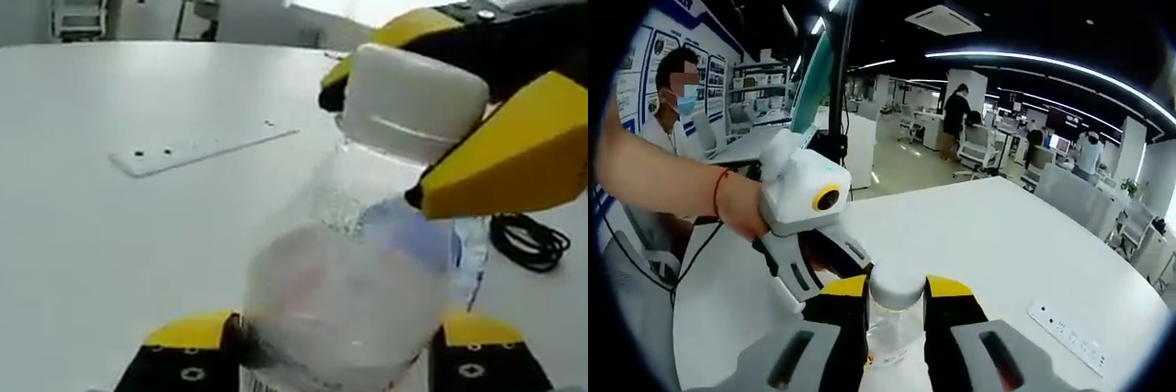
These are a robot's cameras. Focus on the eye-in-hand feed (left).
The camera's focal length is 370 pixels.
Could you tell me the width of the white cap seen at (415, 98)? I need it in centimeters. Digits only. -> 2.7
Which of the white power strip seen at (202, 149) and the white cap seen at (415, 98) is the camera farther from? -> white power strip
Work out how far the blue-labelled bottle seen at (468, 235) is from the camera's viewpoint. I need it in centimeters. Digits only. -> 36.4
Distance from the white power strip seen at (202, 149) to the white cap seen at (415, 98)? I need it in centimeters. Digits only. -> 37.0
